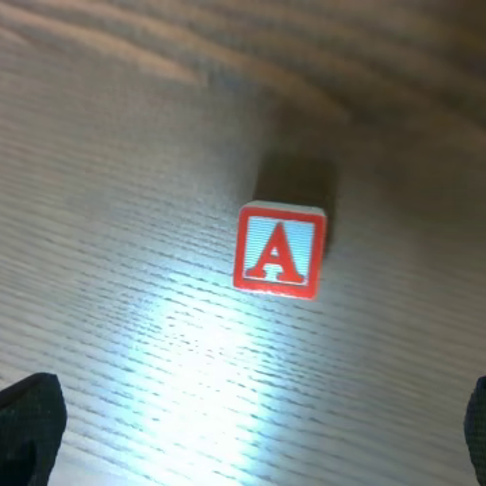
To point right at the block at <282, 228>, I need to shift 8 mm to the right and 11 mm up.
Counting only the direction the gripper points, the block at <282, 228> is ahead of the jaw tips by 65 mm.
